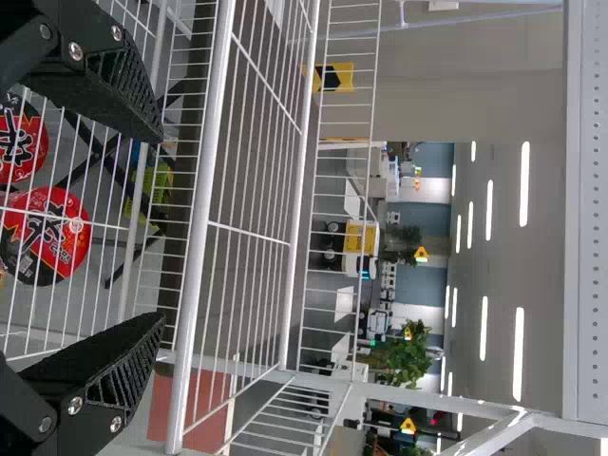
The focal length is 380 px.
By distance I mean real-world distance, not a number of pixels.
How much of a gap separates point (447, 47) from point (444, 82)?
133 mm

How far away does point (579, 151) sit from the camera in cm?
46.1

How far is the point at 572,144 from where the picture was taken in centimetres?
46.3

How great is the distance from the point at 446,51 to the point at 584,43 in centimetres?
117.7

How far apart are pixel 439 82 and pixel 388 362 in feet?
24.197

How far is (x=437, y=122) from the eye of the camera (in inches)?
76.62

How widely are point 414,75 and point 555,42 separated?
52.2 cm

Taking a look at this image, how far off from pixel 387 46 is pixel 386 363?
7.471m

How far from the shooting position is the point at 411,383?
25.642ft

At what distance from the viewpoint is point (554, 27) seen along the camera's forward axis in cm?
142.0

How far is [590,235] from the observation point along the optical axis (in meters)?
0.447

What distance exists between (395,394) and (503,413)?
0.126 meters

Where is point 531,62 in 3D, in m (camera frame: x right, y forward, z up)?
(0.860, 1.429, 0.633)

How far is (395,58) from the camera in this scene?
158.5 cm

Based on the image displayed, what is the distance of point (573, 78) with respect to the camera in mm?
472

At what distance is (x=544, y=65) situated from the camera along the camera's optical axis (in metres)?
1.415

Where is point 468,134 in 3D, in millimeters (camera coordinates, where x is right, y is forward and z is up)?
(890, 2067, 508)

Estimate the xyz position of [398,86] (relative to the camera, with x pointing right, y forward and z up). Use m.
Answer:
(0.400, 1.653, 0.617)
